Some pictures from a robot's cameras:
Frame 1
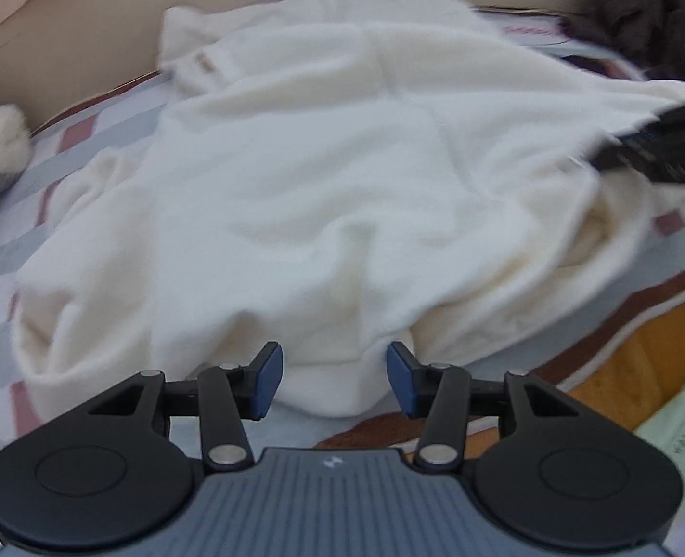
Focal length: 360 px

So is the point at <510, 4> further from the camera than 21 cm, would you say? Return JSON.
{"estimate": true}
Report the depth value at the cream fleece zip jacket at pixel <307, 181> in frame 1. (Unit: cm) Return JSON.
{"estimate_cm": 26.2}
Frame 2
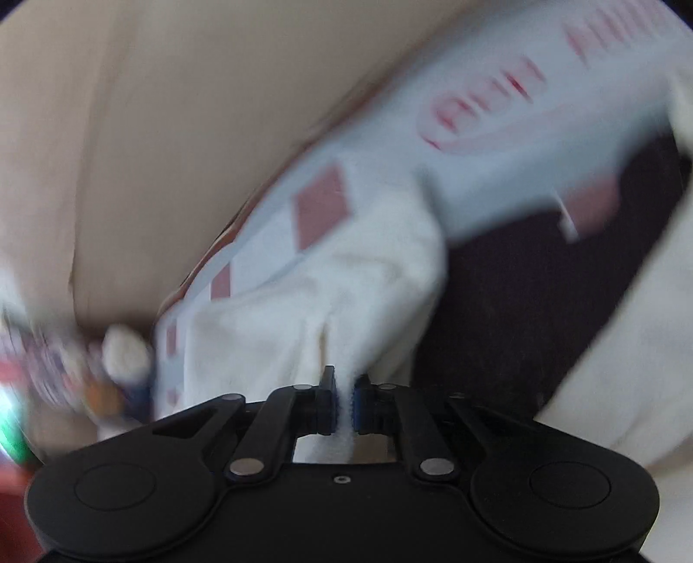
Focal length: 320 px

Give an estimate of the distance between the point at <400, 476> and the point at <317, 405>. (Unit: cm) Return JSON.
{"estimate_cm": 5.1}
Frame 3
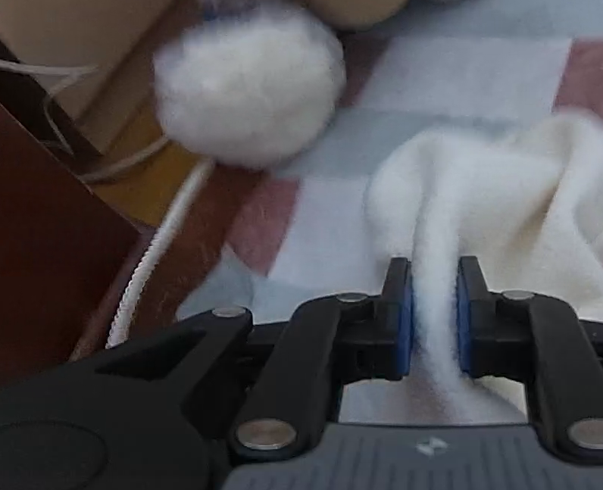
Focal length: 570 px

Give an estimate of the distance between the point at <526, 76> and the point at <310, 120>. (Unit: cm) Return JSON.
{"estimate_cm": 12.6}
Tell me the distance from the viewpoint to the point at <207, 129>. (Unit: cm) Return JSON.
{"estimate_cm": 28.5}
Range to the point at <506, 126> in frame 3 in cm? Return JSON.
{"estimate_cm": 27.9}
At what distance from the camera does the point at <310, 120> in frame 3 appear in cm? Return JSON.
{"estimate_cm": 31.7}
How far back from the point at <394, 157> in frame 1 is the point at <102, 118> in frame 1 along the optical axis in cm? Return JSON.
{"estimate_cm": 10.4}
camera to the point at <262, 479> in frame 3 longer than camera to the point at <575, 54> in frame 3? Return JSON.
{"estimate": false}
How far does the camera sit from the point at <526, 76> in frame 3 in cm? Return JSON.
{"estimate_cm": 29.0}
